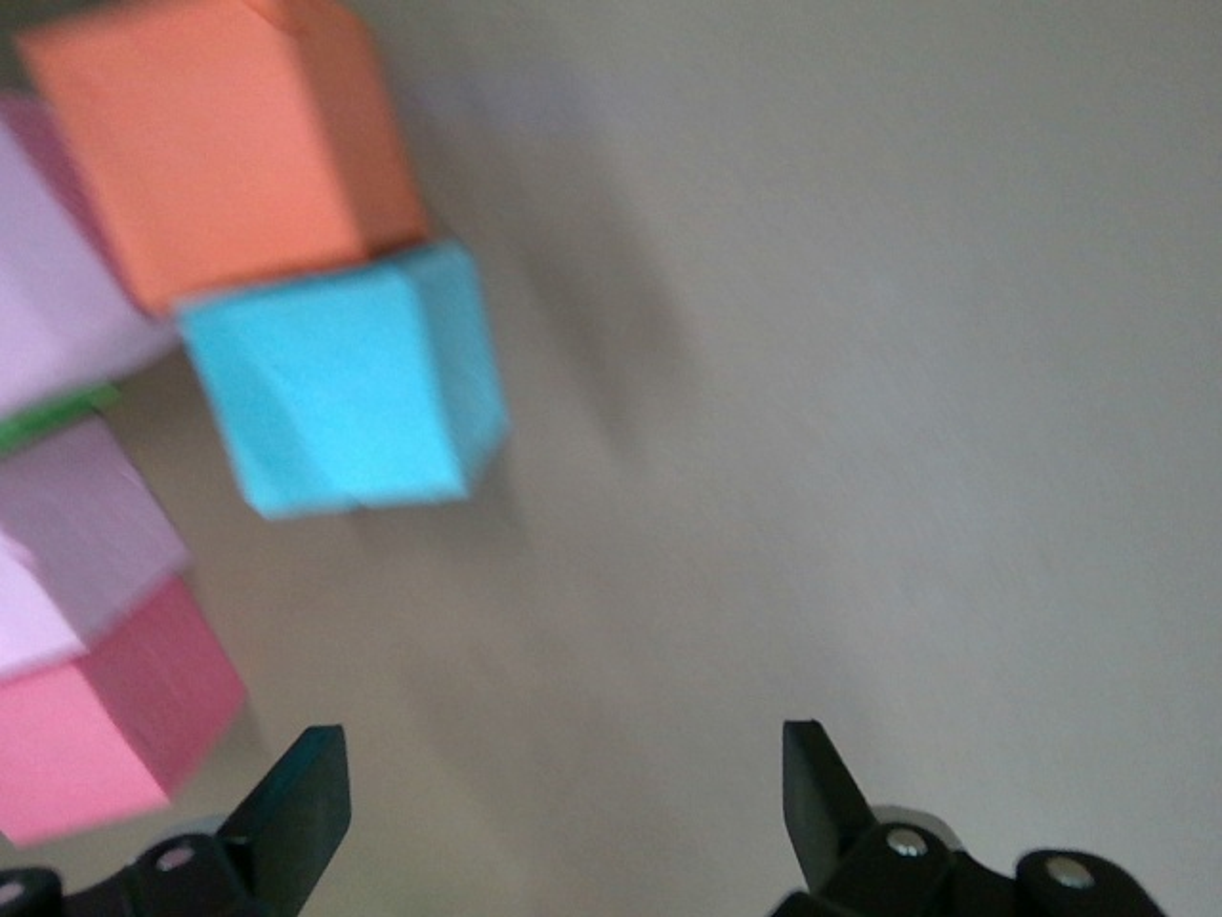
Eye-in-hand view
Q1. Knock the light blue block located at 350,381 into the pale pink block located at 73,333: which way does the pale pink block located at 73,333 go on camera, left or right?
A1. left

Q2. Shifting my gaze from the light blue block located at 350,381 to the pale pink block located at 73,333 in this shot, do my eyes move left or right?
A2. left

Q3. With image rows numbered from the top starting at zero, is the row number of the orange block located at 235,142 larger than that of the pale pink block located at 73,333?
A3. no

